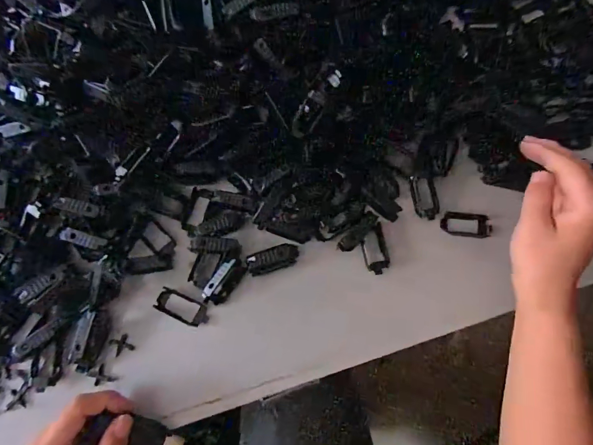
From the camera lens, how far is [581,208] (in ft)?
0.88

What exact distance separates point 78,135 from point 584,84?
0.55 m

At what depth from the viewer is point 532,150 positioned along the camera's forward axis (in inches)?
11.91

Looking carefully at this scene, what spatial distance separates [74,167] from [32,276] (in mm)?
108

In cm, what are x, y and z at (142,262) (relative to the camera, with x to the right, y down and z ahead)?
(-15.1, 4.0, 36.0)

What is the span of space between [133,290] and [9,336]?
112 mm

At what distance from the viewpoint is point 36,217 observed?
13.67 inches

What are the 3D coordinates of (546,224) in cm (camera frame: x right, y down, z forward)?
(19.0, 0.1, 28.0)

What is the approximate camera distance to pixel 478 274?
0.38 meters

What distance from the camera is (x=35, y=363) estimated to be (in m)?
0.33

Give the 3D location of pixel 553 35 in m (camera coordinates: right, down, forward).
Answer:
(0.310, -0.225, 0.443)

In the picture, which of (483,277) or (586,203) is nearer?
(586,203)

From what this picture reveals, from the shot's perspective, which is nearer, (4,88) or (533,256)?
(533,256)

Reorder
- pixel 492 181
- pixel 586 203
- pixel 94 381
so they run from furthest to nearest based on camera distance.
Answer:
pixel 492 181 > pixel 94 381 > pixel 586 203

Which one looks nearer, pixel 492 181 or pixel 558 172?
pixel 558 172

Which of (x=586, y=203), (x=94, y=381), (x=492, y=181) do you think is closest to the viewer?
(x=586, y=203)

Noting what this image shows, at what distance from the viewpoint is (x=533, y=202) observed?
0.959 feet

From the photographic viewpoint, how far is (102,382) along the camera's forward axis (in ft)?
1.09

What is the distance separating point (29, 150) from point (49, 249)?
0.10 meters

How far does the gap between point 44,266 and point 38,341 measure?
0.220 ft

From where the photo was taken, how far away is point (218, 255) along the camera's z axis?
1.177ft

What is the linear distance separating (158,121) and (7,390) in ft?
0.91

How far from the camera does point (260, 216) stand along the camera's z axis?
37.6 centimetres
